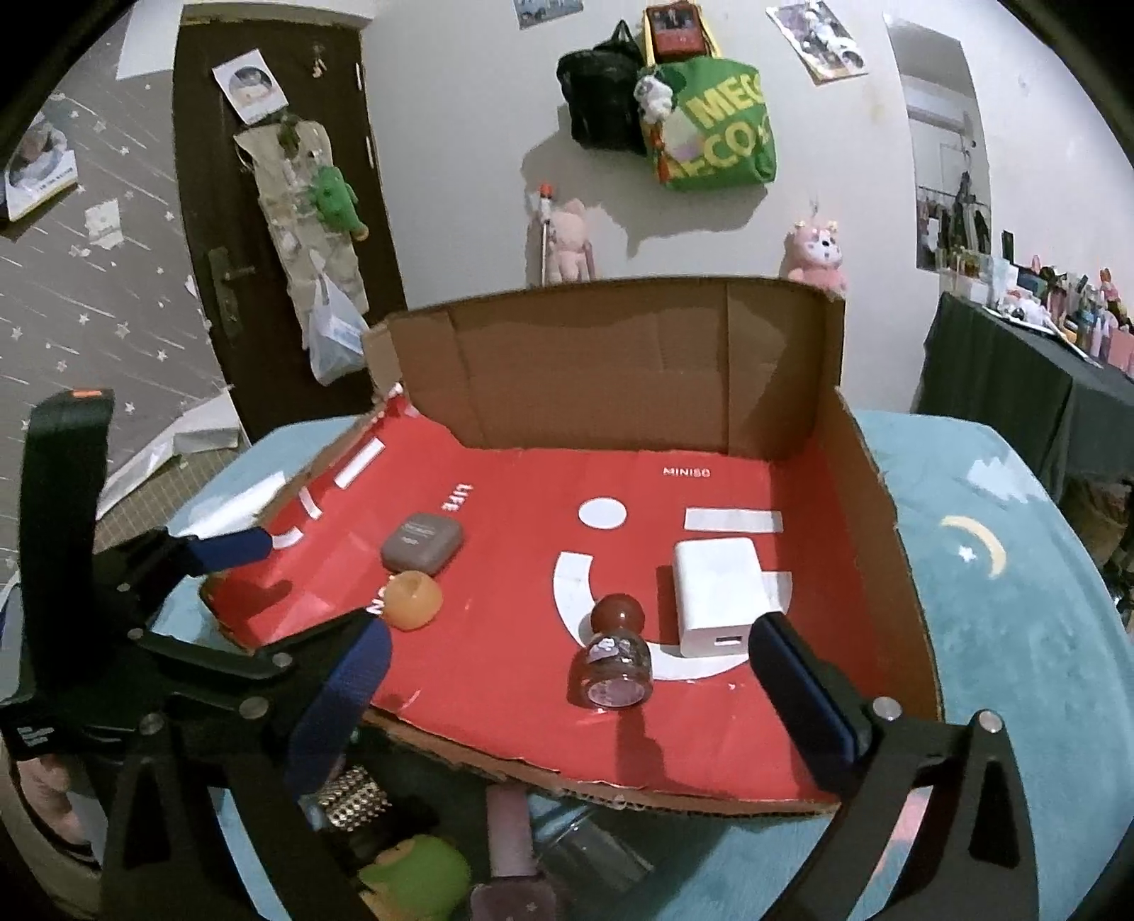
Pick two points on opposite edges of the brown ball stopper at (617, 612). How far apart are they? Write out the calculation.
True size ≈ 2.5 cm
Edge pixels: (591, 612), (643, 613)
Apparent size = √((643 - 591)² + (613 - 612)²) = 52 px
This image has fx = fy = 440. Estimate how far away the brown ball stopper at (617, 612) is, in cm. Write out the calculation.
Distance from the camera = focal length × true size / apparent size = 440 × 2.5 / 52 = 21.2 cm
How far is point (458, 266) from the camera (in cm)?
134.6
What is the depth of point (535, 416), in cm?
36.0
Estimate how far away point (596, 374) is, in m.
0.32
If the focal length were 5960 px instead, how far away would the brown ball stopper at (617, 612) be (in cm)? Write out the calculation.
Distance from the camera = focal length × true size / apparent size = 5960 × 2.5 / 52 = 286.5 cm
